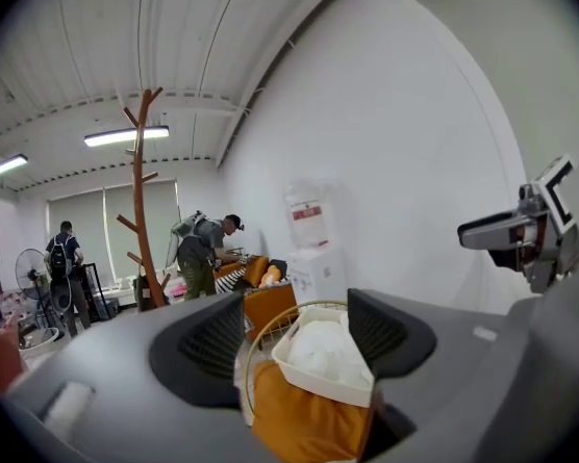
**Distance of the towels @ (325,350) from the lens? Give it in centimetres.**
36.7 cm

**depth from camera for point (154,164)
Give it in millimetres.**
2506 mm

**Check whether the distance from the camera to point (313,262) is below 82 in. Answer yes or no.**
Yes

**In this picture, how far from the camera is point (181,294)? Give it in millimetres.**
2209 mm

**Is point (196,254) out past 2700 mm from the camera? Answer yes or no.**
No

